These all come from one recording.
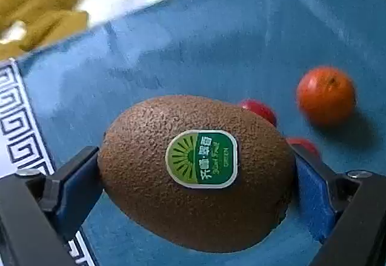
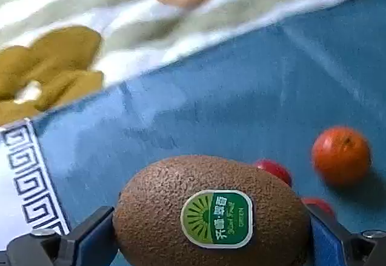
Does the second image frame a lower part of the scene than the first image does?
No

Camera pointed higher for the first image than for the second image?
No

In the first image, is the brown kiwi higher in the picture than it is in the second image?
Yes

